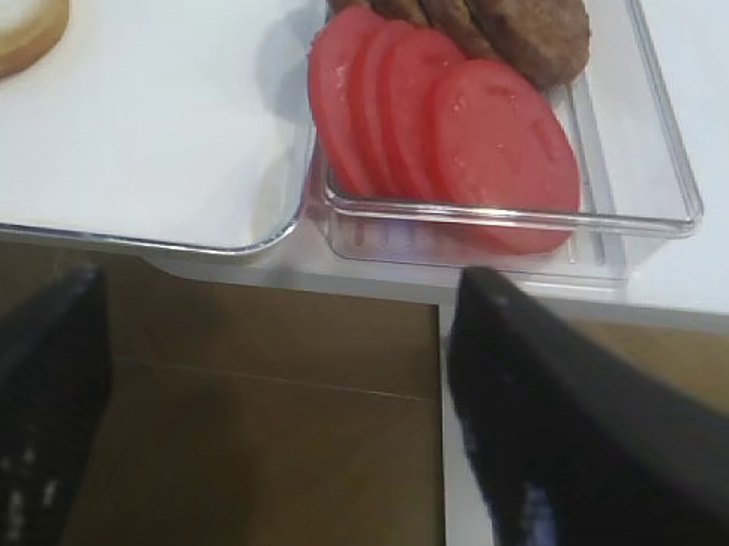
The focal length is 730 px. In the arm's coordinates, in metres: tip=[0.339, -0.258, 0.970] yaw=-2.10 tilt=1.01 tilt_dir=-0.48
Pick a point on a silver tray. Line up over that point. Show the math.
Silver tray: at (147, 119)
Going straight down, the gripper lands at: (313, 511)
Gap right in the picture ~ -0.074 m
Gap up in the picture ~ 0.168 m
Picture right, in the arm's axes = (cos(yaw), sin(yaw)) = (cos(-2.10), sin(-2.10)) = (-0.505, -0.863)
Picture up, in the arm's axes = (-sin(yaw), cos(yaw)) = (0.863, -0.505)
Move = gap right * picture right + gap up * picture up = -0.074 * (-0.505, -0.863) + 0.168 * (0.863, -0.505) = (0.182, -0.021) m
Goal = tip + move = (0.339, -0.258) + (0.182, -0.021) = (0.521, -0.279) m
Length of the move = sqrt(0.182**2 + (-0.021)**2) = 0.183 m
Lined up already (within 0.02 m)? 0.183 >= 0.02, so no
